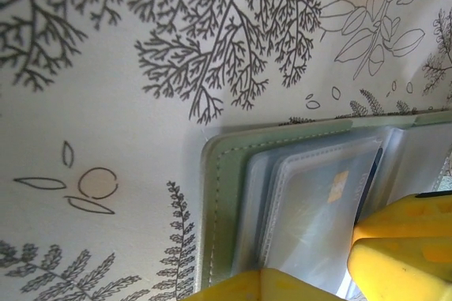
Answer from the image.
Operator: my fingertips and the card holder @ (212, 212): how far apart, in centimetres?
Robot: ~3.0 cm.
